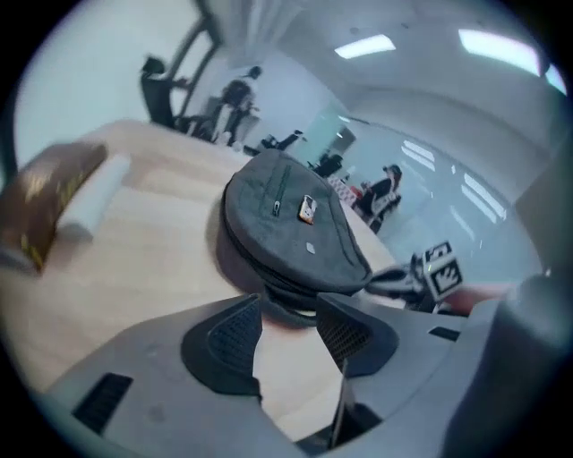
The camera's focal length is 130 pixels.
**Question:** In the actual world, point column 361, row 121 is how far from point column 366, row 145? Roughly is fine.
**Answer:** 86 centimeters

**Question:** Tell me which of point column 379, row 224 and point column 194, row 140 sits nearer to the lens.
**Answer:** point column 194, row 140

**Question:** Depth to point column 366, row 145, please. Roughly is fine.
**Answer:** 241 centimeters

